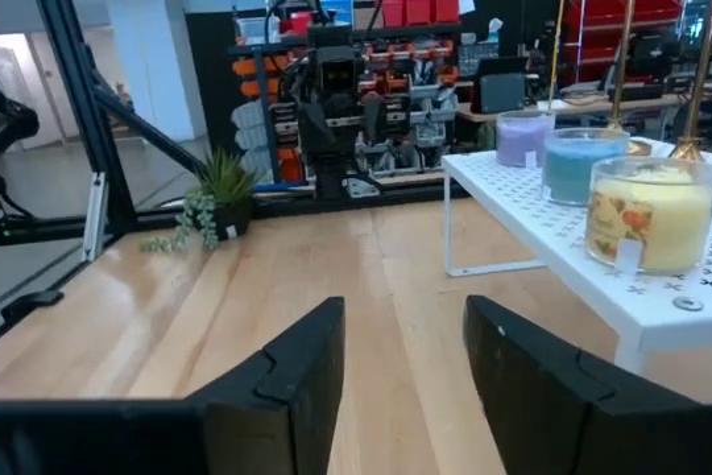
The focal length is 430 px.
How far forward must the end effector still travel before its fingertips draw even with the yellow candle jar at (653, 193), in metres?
The along-axis distance from the fingertips to the yellow candle jar at (653, 193) works out to 0.08 m.
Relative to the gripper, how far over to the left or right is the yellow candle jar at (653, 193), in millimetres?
I need to move sideways to line up with the yellow candle jar at (653, 193), and the move is 114 mm to the right.
